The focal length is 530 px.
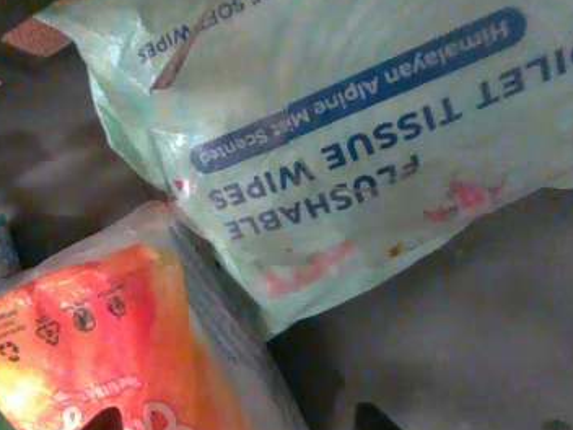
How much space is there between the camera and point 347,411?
12.2cm

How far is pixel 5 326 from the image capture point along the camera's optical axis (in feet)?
0.307

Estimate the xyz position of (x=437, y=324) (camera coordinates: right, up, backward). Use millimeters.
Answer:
(33, -24, -117)

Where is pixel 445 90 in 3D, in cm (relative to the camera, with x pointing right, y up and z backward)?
(2.1, 1.7, -7.5)

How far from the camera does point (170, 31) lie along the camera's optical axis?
3.17 inches

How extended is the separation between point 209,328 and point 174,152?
0.107 ft

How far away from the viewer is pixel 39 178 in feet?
0.418

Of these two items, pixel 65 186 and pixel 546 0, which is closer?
pixel 546 0

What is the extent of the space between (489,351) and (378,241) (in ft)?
0.155

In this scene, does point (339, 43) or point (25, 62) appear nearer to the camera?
point (339, 43)

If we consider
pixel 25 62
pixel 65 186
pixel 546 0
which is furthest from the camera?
pixel 65 186

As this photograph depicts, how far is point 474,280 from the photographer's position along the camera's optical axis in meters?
0.114

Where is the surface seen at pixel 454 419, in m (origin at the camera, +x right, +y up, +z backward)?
(0.037, -0.046, -0.118)

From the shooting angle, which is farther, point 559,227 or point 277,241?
point 559,227

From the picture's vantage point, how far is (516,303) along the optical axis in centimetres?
11.3

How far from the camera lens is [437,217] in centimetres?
8.6

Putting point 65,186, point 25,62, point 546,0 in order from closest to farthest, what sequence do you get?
point 546,0
point 25,62
point 65,186

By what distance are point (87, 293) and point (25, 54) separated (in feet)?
0.161

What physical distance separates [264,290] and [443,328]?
4.5 centimetres

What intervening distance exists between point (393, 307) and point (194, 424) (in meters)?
0.050

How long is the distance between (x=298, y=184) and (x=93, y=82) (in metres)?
0.043

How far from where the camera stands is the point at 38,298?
3.62 inches

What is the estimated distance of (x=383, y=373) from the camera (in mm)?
120
